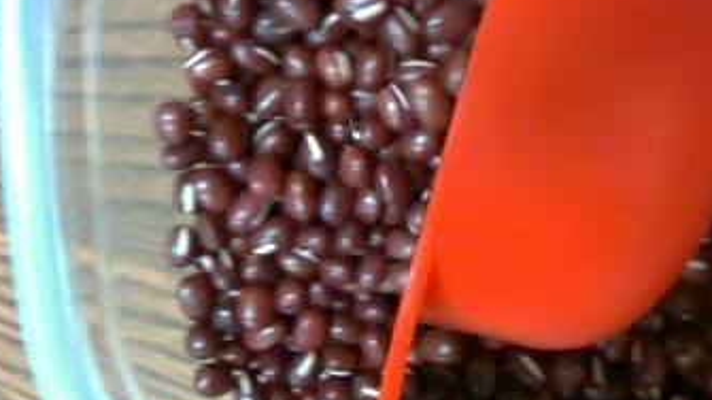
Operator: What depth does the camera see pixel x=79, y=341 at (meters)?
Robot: 0.197
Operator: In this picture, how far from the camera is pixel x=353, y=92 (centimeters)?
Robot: 11.7
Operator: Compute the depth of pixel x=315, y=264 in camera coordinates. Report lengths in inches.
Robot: 4.6
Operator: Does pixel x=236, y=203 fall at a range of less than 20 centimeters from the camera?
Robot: yes
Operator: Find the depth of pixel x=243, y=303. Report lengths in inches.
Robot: 4.7
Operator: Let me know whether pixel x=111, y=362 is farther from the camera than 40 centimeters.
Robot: no
